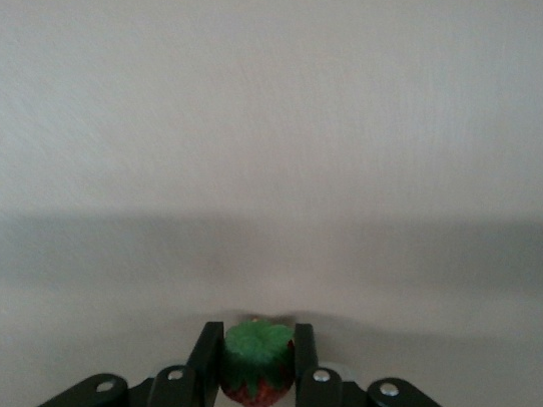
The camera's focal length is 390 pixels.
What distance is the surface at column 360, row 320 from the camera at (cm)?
It's 16.8 cm away.
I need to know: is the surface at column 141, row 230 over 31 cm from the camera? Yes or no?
no
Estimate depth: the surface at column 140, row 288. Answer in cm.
Depth: 17.2 cm.
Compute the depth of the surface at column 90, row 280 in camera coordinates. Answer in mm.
That's 173 mm.
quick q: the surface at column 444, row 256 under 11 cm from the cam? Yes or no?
no
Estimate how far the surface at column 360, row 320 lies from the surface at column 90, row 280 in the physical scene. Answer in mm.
I'd say 121 mm.
